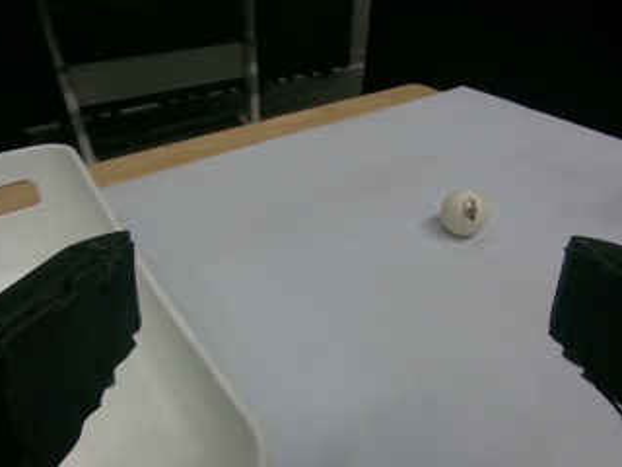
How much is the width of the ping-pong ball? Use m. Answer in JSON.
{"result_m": 0.038}

